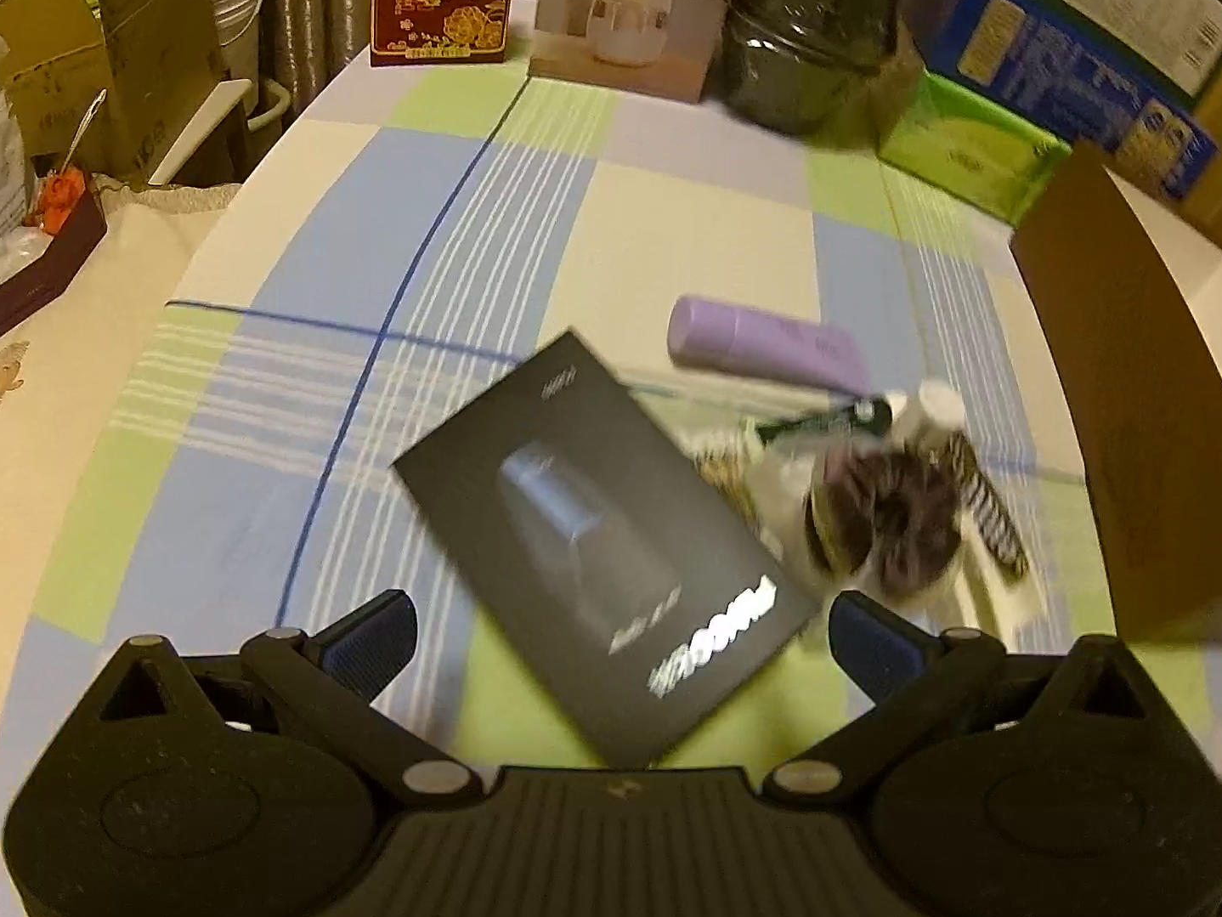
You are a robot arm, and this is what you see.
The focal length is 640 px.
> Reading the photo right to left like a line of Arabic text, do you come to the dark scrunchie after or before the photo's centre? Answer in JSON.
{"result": "before"}
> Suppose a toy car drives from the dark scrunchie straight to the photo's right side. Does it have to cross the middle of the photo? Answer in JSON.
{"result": "no"}
